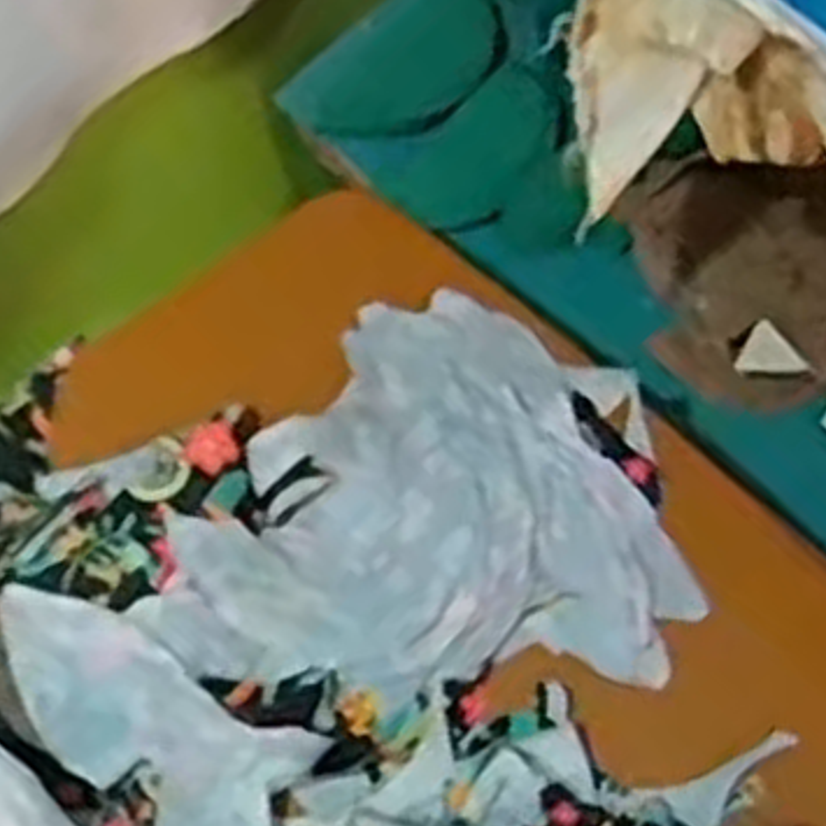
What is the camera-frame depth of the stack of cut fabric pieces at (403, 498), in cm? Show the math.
Edge pixels: (132, 611), (707, 611)
True size across the line of sight ≈ 24.9 cm
Size in pixels = 707 − 132 = 575 px
Focal length ≈ 1580 px
Depth = focal length × true size / size in pixels = 1580 × 24.9 / 575 = 68.4 cm
